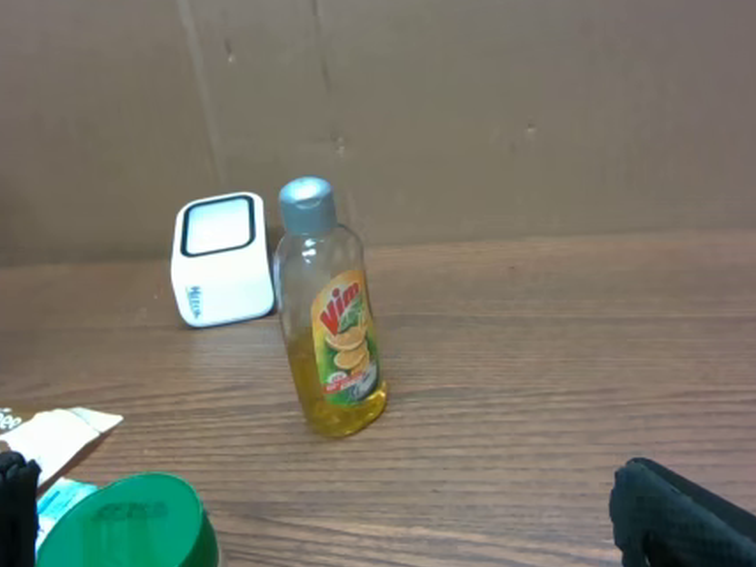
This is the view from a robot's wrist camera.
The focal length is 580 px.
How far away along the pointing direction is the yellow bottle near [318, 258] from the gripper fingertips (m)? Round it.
Approx. 0.23 m.
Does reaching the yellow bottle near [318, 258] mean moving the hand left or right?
Left, no doubt.
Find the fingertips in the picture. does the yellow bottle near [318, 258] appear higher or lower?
In the picture, the yellow bottle near [318, 258] appears higher than the fingertips.
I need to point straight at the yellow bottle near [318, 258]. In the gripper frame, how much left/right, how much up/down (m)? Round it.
Shift 0.01 m left and 0.06 m down.
